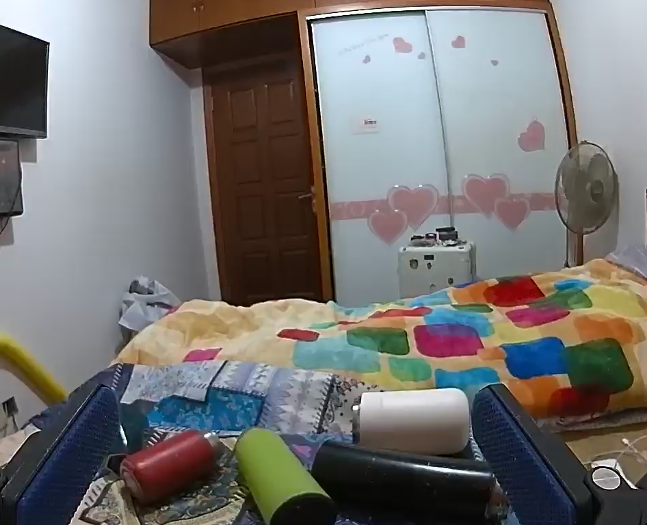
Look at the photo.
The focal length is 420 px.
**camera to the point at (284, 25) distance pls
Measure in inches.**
about 92 in

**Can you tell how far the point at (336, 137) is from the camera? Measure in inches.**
about 91 in

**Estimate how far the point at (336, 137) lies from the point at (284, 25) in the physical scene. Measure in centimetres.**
about 83 cm

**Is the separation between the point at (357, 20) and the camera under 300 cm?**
yes

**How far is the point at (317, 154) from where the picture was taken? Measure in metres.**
about 2.30 m

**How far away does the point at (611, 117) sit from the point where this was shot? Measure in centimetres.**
about 161 cm

